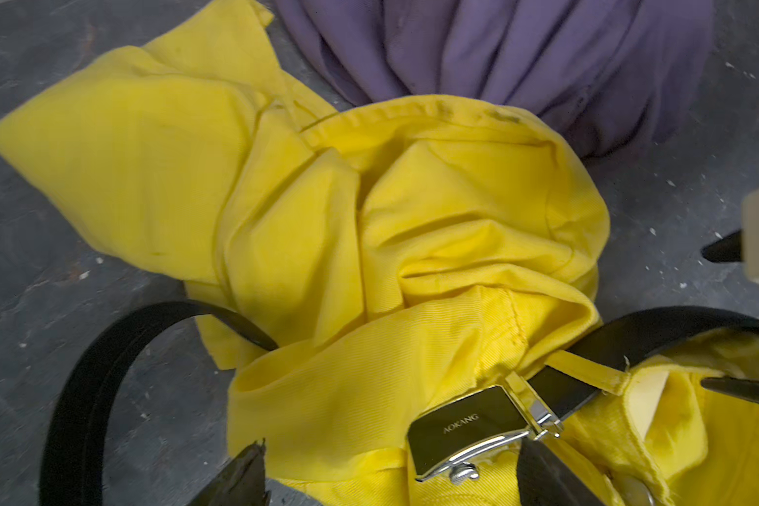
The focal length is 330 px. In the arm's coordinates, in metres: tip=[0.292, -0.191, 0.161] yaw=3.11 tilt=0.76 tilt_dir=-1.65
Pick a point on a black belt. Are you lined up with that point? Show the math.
Black belt: at (76, 408)
Where the gripper would land, going straight down: (388, 431)
Offset right in the picture ≈ -0.210 m
Offset up in the picture ≈ 0.008 m
Picture right, in the arm's axes = (cos(yaw), sin(yaw)) = (cos(3.11), sin(3.11)) = (-1.000, 0.032)
Picture up, in the arm's axes = (-sin(yaw), cos(yaw)) = (-0.032, -1.000)
Move = offset right × picture right + offset up × picture up = -0.210 × (-1.000, 0.032) + 0.008 × (-0.032, -1.000) = (0.210, -0.015) m
Target = tip + move = (0.292, -0.191) + (0.210, -0.015) = (0.502, -0.206) m
Distance to move = √(0.210² + (-0.015)²) = 0.211 m
Lined up (within 0.02 m)? 0.211 ≥ 0.02, so no
